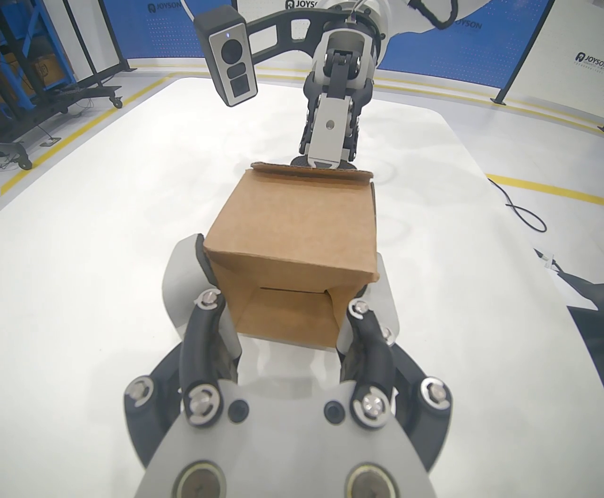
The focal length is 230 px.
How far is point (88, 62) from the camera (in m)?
2.054
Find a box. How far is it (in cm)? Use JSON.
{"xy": [290, 244], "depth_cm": 10.4}
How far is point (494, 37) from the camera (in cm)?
193.7
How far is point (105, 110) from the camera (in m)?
1.867
